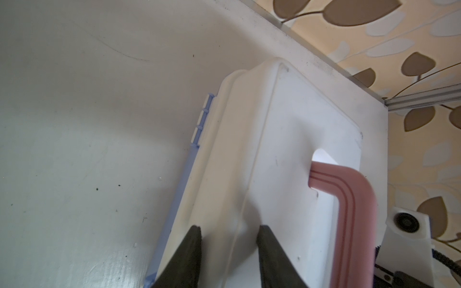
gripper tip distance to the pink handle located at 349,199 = 6.9 cm
